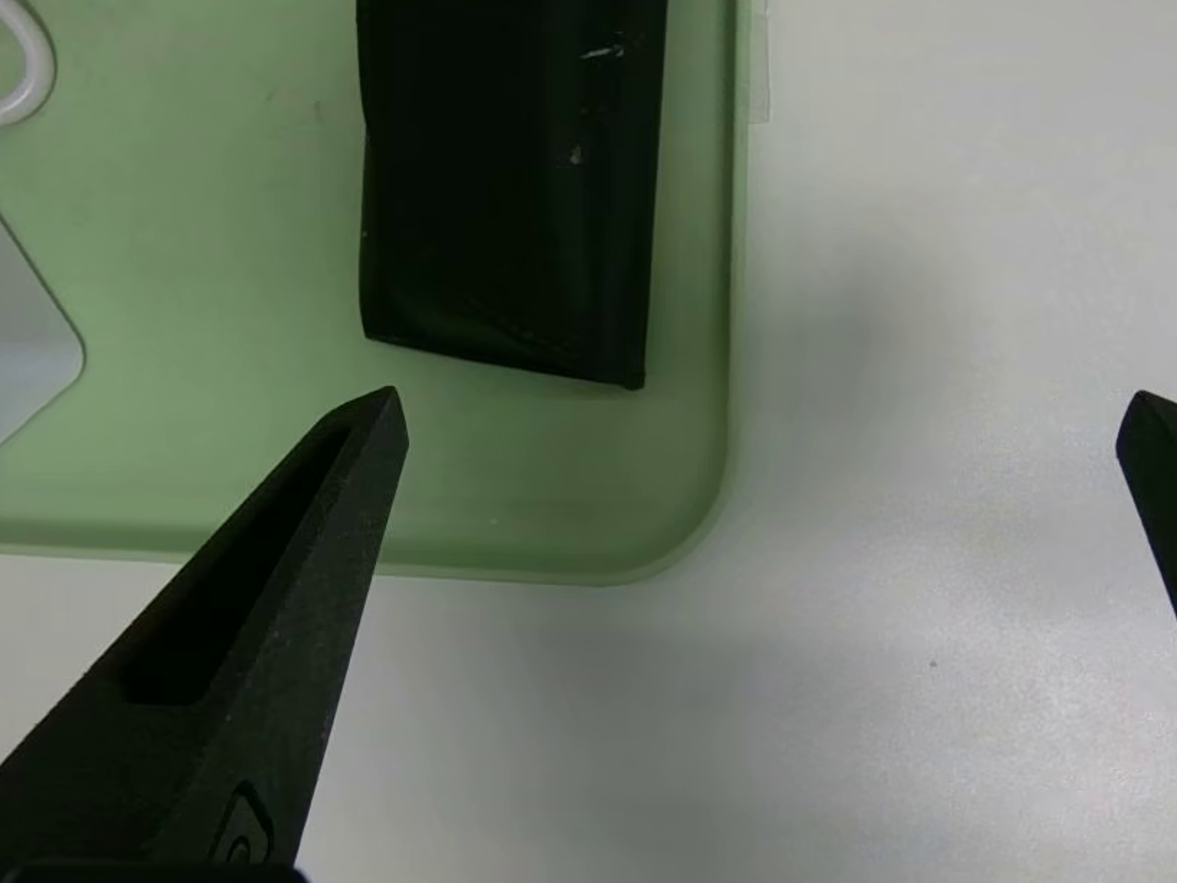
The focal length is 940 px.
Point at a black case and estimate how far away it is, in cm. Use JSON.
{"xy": [507, 23], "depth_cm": 18.7}
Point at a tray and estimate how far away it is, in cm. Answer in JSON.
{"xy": [175, 186], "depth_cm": 24.2}
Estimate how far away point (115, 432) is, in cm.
25.2
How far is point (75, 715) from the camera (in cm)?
6.9
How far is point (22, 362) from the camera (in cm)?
23.1
